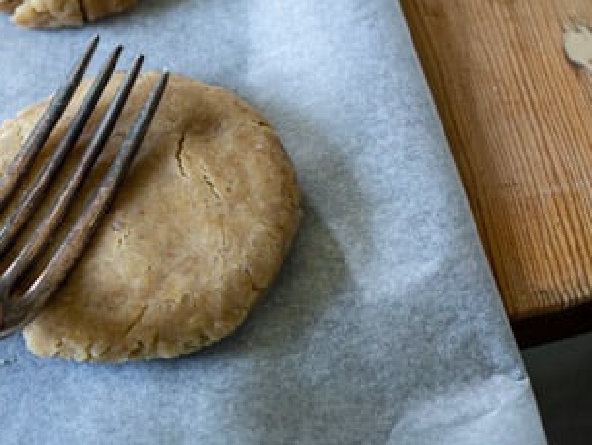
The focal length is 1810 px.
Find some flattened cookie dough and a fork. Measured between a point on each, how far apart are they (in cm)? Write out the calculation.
Flattened cookie dough: at (165, 230), depth ≈ 34.1 cm
Fork: at (55, 181), depth ≈ 34.3 cm
Gap across the image ≈ 2.3 cm
Depth gap = 34.3 - 34.1 = 0.2 cm
Total distance = sqrt(gap across the image^2 + depth gap^2) = sqrt(2.3^2 + 0.2^2) = 2.3 cm
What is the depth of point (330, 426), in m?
0.33
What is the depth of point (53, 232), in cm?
33.5
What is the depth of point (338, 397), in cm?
33.0
